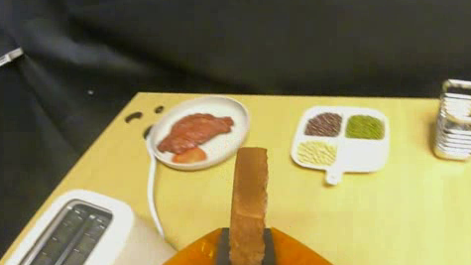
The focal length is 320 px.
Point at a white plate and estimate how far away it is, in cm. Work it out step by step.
Pixel: (217, 105)
Endpoints: (146, 146), (248, 121)
Size in pixels = √((248 - 146)² + (146 - 121)²) = 105 px
Actual size ≈ 21.0 cm
Depth = focal length · actual size / size in pixels = 320 · 21.0 / 105 = 64.0 cm
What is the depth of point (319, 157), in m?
0.505
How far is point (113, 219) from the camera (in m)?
0.276
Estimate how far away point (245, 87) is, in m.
0.767
